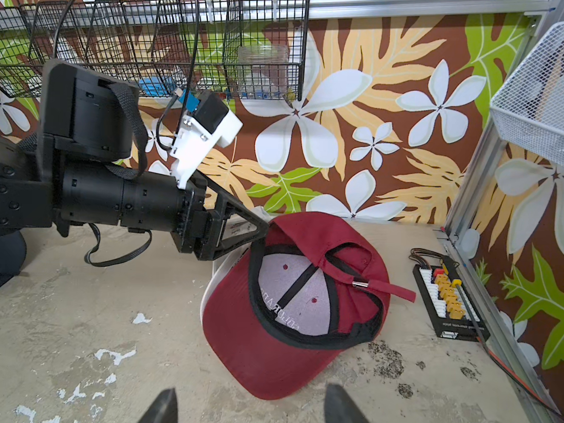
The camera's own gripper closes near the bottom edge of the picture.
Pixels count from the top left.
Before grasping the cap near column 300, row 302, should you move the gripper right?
yes

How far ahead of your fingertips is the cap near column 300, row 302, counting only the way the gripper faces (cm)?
approximately 31.1 cm

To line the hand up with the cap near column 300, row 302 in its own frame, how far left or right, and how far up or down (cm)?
right 8.0 cm; down 20.1 cm

